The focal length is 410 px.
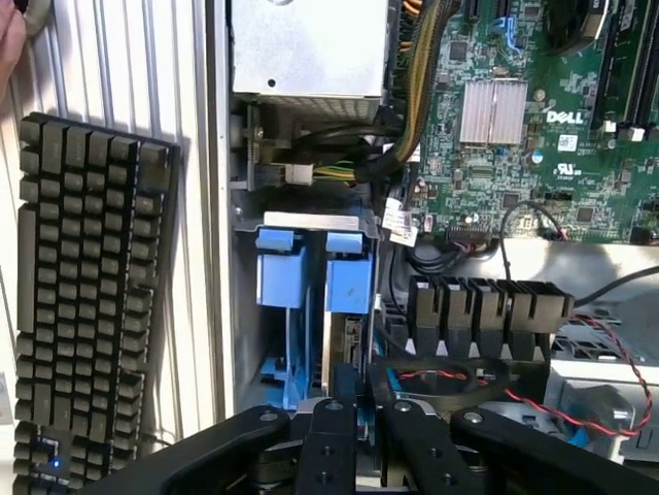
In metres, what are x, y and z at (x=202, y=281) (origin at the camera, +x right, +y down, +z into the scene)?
(-0.118, 0.027, 0.378)

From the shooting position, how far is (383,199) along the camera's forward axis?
280 mm

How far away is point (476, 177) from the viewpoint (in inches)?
12.34

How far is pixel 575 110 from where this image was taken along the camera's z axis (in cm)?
29.7

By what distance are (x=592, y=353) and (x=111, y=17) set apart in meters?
0.442

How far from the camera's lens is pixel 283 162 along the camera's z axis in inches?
9.50

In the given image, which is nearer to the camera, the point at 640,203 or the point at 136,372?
the point at 640,203

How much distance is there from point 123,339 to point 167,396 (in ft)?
0.302

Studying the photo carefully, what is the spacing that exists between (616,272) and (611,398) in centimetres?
16.7

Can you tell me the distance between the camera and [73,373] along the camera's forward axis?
37.5 centimetres

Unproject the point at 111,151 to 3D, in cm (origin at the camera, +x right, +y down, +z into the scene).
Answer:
(-17.0, -7.9, 31.5)

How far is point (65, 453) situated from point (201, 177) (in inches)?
12.51

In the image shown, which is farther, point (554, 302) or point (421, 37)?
point (554, 302)

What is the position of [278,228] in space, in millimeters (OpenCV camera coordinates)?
(-24, -11, 195)

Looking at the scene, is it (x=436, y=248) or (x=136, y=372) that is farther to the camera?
(x=136, y=372)

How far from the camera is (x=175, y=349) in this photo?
40.1cm

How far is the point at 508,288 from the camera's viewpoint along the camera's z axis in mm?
267

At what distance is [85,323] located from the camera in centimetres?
35.8

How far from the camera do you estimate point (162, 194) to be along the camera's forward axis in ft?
1.093

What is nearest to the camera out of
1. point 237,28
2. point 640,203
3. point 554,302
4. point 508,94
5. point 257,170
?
point 237,28

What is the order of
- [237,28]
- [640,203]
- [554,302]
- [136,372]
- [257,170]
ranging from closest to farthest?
1. [237,28]
2. [257,170]
3. [554,302]
4. [640,203]
5. [136,372]

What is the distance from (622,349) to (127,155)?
38.7 cm

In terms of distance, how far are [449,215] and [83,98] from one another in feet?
1.056
